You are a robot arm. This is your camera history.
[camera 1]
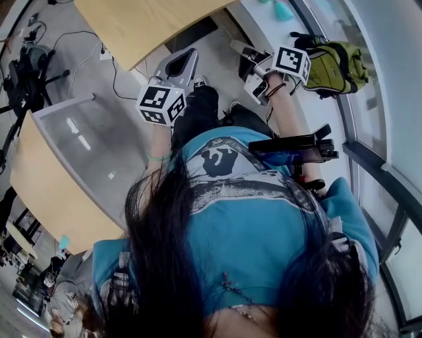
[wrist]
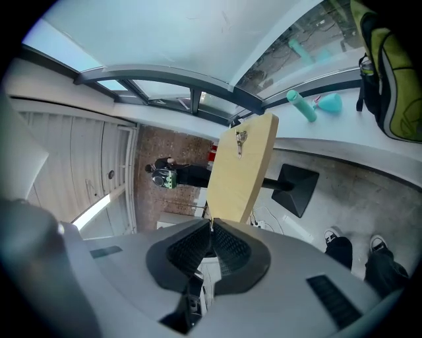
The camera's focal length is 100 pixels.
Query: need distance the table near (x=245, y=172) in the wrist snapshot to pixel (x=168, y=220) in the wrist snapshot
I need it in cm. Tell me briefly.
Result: Estimated: 322.2 cm.
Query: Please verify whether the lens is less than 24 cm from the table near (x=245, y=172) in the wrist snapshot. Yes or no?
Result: No.
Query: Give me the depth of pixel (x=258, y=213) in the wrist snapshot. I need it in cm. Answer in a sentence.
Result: I'd estimate 113.5 cm.
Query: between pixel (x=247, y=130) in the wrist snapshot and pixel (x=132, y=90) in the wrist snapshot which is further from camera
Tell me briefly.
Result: Pixel (x=132, y=90) in the wrist snapshot.
